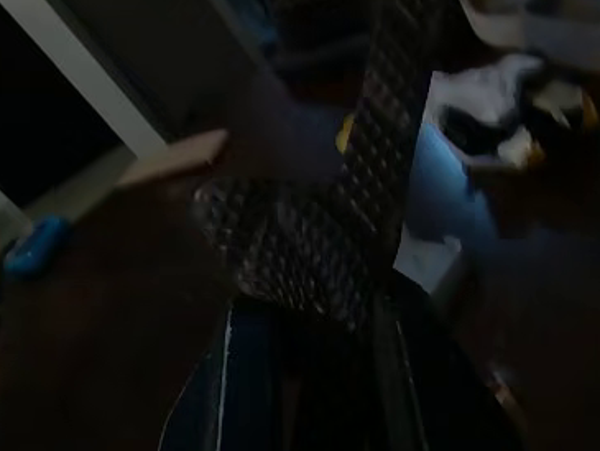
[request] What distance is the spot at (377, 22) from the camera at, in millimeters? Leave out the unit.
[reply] 107
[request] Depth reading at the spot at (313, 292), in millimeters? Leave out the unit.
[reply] 95
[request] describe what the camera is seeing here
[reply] A dim, blurry view over dark gripper fingers with a bumpy dark textured surface, above a dark floor with a blue object at the left and white, black and yellowish items at the upper right.
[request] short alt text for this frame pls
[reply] Dim wrist-camera view of a dark room
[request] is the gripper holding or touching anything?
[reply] A dark piece with a bumpy, textured surface is right at the fingers, but it's too dark to tell if it's a held object or part of the gripper.
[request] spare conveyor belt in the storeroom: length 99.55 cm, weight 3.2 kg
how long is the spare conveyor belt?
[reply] The spare conveyor belt is 99.55 cm long.
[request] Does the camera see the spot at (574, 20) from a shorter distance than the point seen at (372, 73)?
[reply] nope
